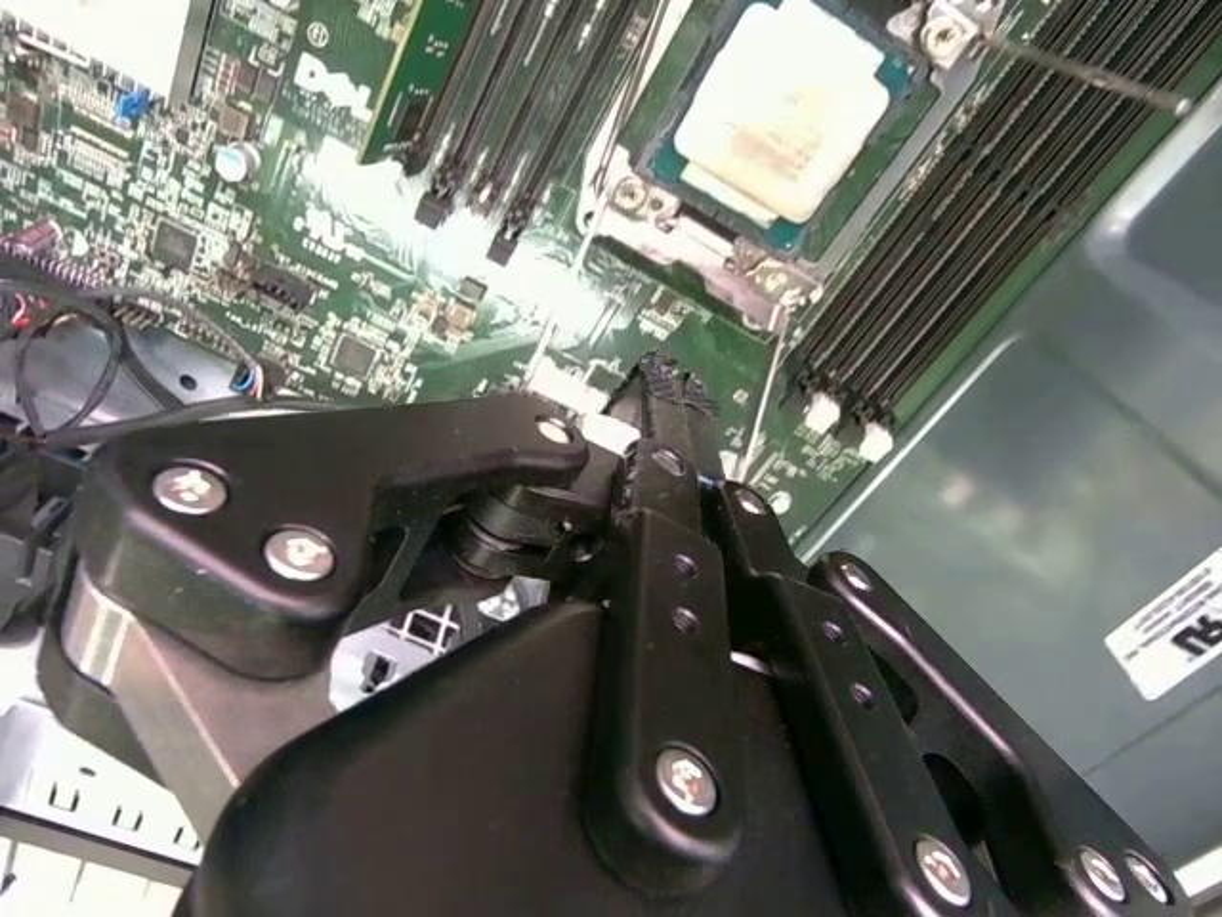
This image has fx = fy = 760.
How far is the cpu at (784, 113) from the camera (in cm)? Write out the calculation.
True size: about 4.3 cm
Edge pixels: (710, 65), (853, 157)
Size in the image = sqrt((853 - 710)^2 + (157 - 65)^2) = 170 px
Depth = focal length * true size / size in the image = 760 * 4.3 / 170 = 19.2 cm
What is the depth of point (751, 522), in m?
0.125
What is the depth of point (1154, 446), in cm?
16.3
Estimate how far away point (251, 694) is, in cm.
6.5
